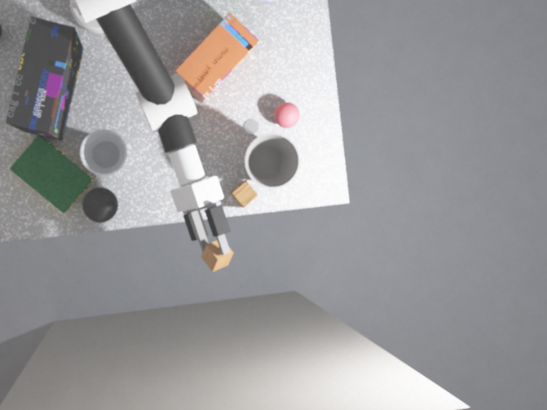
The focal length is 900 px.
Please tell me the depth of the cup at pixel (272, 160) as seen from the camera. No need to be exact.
I'd say 5 ft.
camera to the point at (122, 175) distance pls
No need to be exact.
I'd estimate 5 ft.
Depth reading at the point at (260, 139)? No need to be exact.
The depth is 5 ft.
